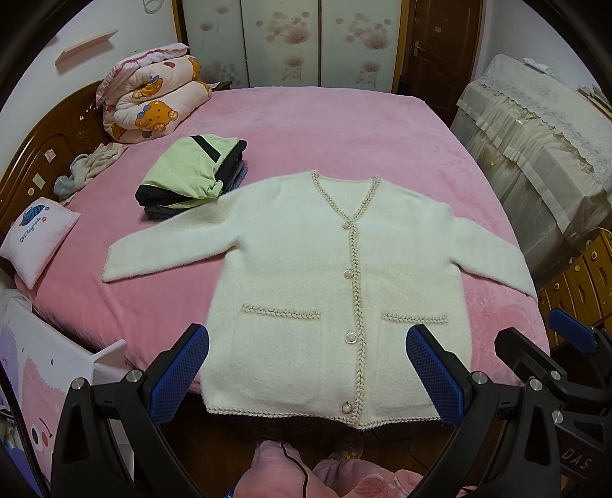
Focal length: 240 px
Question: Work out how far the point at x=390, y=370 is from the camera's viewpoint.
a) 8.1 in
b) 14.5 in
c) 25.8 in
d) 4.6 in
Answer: b) 14.5 in

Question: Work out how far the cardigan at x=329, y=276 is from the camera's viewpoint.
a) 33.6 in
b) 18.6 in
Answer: b) 18.6 in

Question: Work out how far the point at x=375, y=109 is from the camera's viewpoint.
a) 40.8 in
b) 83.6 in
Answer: a) 40.8 in

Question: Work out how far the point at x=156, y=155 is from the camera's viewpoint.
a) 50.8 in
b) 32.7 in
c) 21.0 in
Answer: b) 32.7 in

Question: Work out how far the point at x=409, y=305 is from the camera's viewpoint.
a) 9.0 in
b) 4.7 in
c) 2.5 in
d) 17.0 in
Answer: d) 17.0 in

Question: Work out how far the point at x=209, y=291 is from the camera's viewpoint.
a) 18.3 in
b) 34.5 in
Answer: a) 18.3 in

